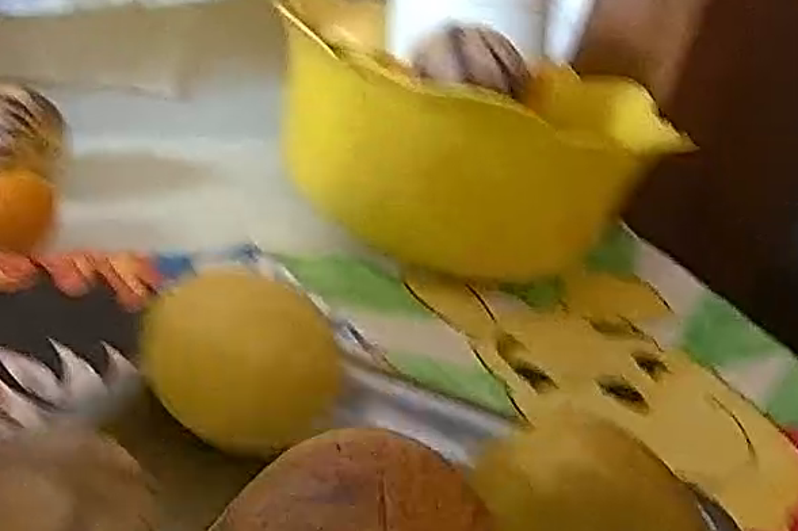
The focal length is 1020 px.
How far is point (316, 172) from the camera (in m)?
0.481
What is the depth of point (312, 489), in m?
0.132
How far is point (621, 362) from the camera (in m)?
0.464
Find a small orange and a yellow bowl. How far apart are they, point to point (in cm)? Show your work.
Small orange: pixel (12, 206), depth ≈ 38.1 cm
Yellow bowl: pixel (457, 180), depth ≈ 43.3 cm
Difference across the image ≈ 17.9 cm
Depth difference = 43.3 − 38.1 = 5.2 cm
Straight-line distance = √(difference across the image² + depth difference²) = √(17.9² + 5.2²) = 18.6 cm
